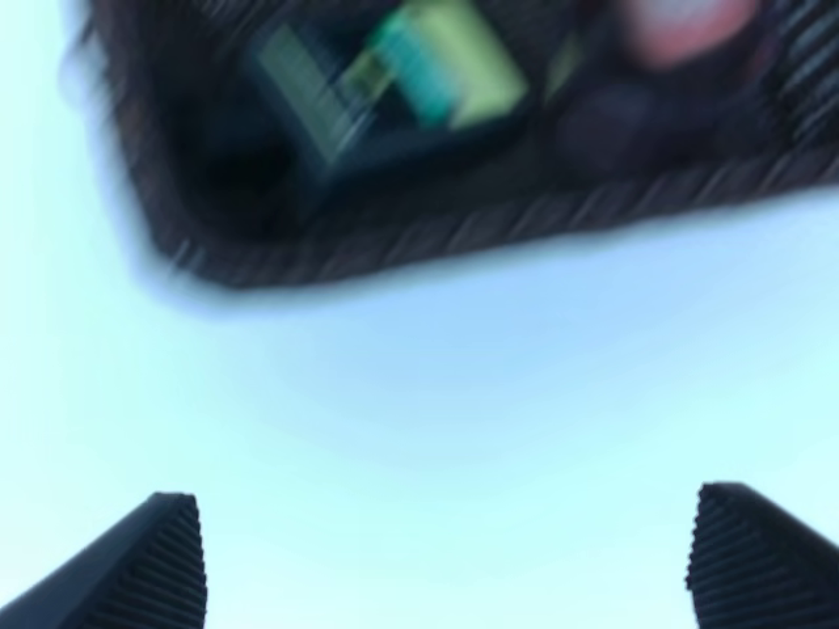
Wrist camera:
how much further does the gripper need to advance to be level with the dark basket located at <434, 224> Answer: 21.2 centimeters
